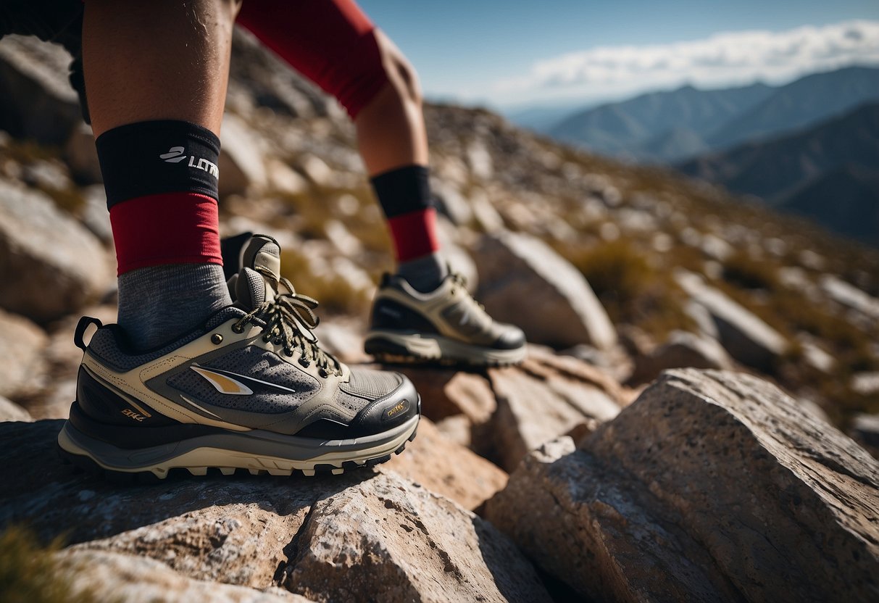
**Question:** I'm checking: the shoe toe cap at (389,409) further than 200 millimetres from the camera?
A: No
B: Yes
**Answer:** B: Yes

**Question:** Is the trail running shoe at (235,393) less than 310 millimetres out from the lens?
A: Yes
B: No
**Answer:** B: No

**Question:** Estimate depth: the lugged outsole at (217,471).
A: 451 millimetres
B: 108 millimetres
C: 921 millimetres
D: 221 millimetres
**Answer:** A: 451 millimetres

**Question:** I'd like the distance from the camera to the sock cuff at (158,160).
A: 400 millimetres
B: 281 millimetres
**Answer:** A: 400 millimetres

